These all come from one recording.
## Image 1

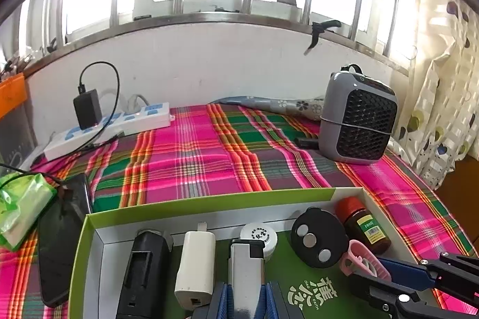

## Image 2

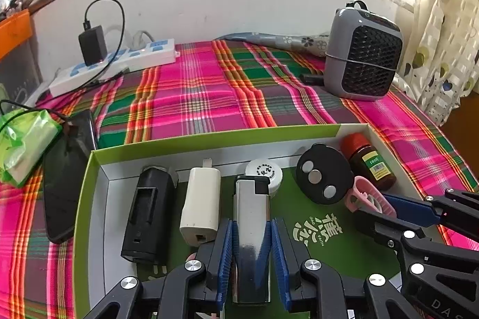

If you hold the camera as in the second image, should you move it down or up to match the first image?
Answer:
Up
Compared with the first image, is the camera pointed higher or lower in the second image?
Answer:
Lower
